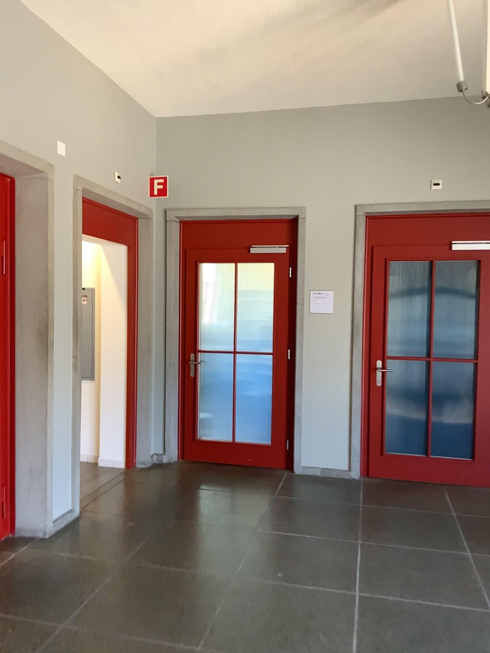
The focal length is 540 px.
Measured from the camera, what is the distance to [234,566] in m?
3.22

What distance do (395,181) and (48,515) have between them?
12.8 feet

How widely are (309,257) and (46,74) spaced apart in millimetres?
2609

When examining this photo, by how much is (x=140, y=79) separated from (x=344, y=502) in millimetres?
3731

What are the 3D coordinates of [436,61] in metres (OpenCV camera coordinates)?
(1.37, -1.83, 3.84)

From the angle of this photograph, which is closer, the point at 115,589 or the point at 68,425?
the point at 115,589

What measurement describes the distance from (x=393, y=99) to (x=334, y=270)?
5.09 feet

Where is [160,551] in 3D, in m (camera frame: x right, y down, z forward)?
(-0.52, 1.45, 3.39)

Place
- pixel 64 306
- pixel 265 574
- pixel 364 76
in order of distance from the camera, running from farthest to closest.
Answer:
pixel 364 76 → pixel 64 306 → pixel 265 574

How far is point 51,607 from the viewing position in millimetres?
2748

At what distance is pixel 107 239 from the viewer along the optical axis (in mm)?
4598

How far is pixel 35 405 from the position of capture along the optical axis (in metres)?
3.65

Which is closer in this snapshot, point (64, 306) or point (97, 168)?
point (64, 306)

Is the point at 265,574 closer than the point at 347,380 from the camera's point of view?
Yes

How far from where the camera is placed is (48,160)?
3.52 metres

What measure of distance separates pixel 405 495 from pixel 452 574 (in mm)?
1313

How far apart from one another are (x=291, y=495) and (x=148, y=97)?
361cm

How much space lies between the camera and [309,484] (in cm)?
471

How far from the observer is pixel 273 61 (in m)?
3.90

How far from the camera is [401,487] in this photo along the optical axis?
4691mm

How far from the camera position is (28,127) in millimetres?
3322

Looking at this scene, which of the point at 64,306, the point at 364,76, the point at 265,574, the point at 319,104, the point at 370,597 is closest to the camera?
the point at 370,597

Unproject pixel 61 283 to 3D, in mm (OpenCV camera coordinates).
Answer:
(-1262, -250, 3738)
